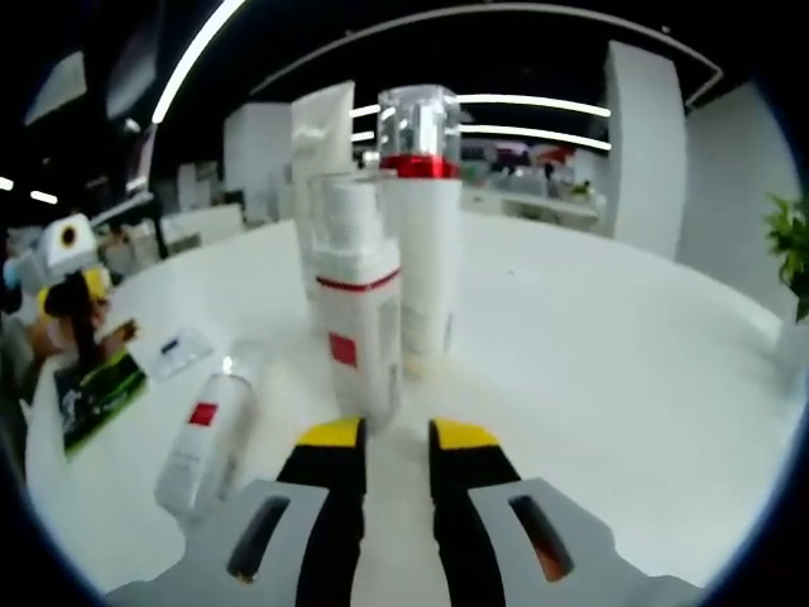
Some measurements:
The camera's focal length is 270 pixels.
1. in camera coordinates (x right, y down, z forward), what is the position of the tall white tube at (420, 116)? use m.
[0.009, -0.086, 0.103]
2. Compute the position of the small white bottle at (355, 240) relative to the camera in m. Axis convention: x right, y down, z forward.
[-0.015, -0.021, 0.089]
